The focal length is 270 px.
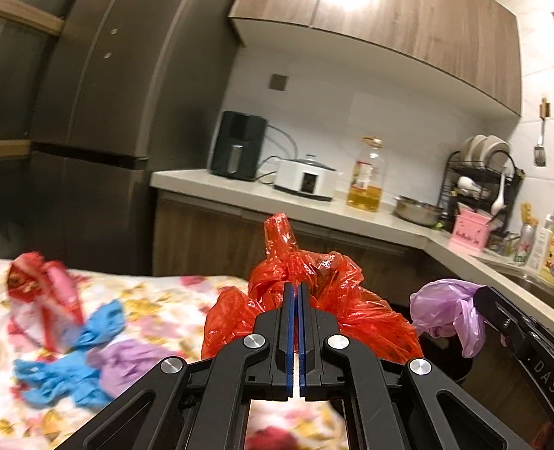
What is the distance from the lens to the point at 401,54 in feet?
2.871

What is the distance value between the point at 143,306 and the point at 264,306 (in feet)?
1.153

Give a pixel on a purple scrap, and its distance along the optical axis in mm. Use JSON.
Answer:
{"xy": [127, 357], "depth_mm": 227}

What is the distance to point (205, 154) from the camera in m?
1.298

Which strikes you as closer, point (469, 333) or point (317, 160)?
point (469, 333)

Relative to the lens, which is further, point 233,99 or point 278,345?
point 233,99

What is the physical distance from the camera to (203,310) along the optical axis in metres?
0.449

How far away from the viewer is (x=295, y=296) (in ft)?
0.379

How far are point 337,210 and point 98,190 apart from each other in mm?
838

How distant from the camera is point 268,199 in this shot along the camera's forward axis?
829 mm

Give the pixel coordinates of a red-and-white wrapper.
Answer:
(44, 292)

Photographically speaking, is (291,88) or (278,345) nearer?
(278,345)

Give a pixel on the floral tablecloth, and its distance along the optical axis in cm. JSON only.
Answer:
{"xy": [161, 296], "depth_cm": 45.0}

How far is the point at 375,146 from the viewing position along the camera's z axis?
1107 mm

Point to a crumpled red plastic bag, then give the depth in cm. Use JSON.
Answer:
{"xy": [330, 300], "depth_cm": 13.6}

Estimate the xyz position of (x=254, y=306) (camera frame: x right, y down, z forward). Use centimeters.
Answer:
(-1.2, 4.3, 13.7)

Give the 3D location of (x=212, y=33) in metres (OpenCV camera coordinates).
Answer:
(-0.286, -0.797, 0.870)

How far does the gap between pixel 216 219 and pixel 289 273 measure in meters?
0.754

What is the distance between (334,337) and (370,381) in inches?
0.91

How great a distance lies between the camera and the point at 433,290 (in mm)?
163

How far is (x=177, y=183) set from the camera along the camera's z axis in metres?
0.842
